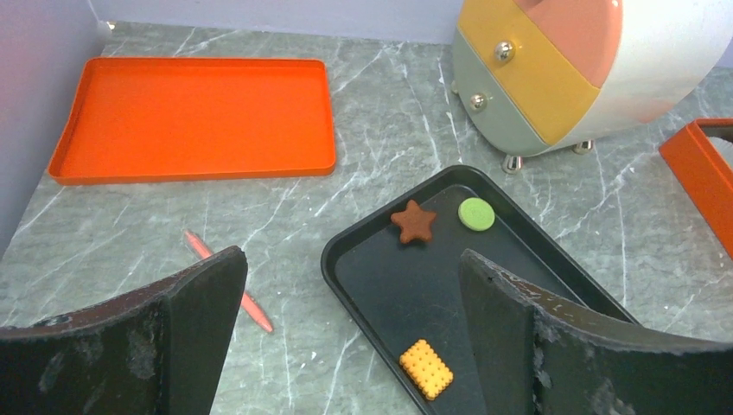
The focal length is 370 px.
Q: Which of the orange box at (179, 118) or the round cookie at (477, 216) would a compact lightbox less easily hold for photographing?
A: the orange box
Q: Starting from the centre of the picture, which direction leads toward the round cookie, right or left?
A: right
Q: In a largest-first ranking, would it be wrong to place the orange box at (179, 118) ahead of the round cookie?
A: no
